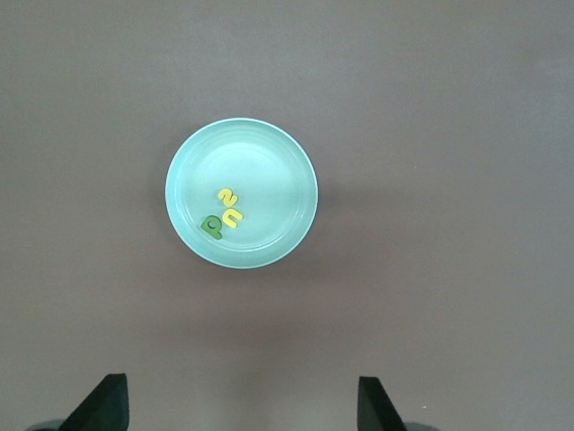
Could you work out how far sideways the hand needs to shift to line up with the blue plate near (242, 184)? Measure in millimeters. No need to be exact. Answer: left: 27
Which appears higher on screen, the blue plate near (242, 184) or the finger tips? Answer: the blue plate near (242, 184)
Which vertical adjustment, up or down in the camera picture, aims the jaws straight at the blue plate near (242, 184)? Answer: up
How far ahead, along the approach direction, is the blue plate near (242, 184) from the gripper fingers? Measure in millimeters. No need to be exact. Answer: 378
